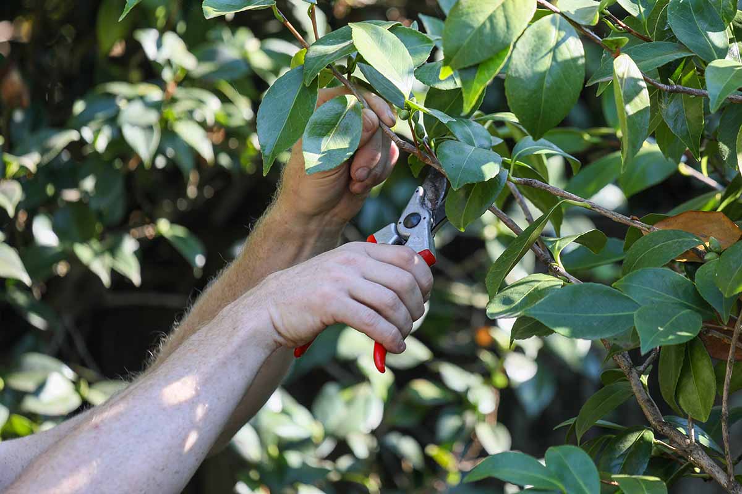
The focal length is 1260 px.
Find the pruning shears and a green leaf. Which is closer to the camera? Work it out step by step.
Pruning shears: at (411, 236), depth ≈ 115.7 cm
Green leaf: at (545, 75), depth ≈ 91.1 cm
Depths: 91.1 < 115.7
Closer: green leaf
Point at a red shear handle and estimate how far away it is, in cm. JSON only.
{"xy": [378, 346], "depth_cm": 112.8}
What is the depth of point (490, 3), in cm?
88.5
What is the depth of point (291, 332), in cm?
111.1
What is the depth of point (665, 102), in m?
1.063
